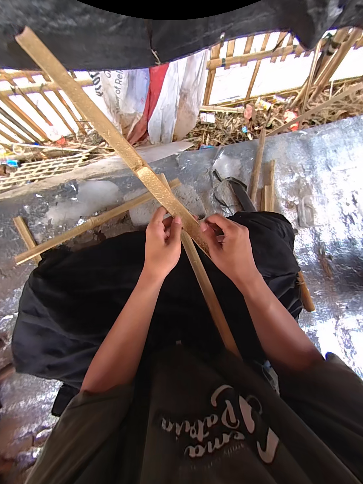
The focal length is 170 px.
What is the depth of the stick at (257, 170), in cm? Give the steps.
Edges: (263, 128), (251, 200)
Physical size ≈ 27.0 cm
Apparent size = sqrt((263 - 251)^2 + (200 - 128)^2) = 73 px
Depth = focal length * physical size / apparent size = 170 * 27.0 / 73 = 62.9 cm
